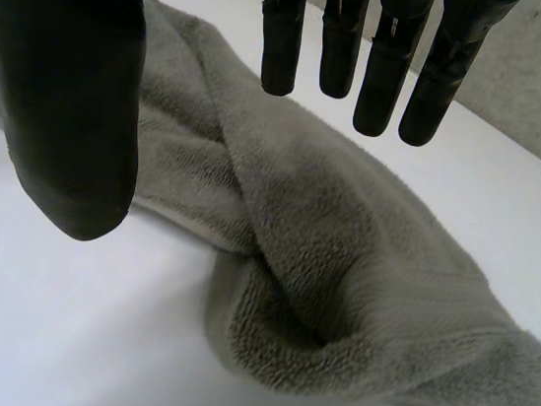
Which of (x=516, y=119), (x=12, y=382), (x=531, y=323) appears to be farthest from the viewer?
(x=516, y=119)

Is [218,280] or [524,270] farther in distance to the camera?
[524,270]

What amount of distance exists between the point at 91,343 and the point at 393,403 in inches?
8.01

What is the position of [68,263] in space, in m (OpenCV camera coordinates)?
(-0.137, 0.041, 0.266)

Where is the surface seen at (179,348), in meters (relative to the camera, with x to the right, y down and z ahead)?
(-0.059, 0.095, 0.256)

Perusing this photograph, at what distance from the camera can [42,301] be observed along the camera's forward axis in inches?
9.82

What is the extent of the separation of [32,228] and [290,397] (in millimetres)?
211

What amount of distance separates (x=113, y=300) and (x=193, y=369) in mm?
70

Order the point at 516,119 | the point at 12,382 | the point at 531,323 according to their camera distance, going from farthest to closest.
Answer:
the point at 516,119 → the point at 531,323 → the point at 12,382

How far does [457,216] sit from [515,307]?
0.346ft

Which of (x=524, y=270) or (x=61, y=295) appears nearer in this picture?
(x=61, y=295)

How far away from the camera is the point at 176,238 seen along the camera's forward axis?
0.978ft

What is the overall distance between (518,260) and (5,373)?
0.45 metres

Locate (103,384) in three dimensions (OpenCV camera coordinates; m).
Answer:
(-0.099, 0.108, 0.233)

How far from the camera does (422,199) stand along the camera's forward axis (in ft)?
1.37

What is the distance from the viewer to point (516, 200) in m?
0.47

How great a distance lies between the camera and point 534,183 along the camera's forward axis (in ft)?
1.67

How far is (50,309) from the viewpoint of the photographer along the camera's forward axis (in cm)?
24.8

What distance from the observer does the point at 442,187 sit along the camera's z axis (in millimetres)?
443

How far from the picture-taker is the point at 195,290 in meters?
0.28

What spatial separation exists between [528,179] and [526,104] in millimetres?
127

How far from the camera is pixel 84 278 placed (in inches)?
10.37
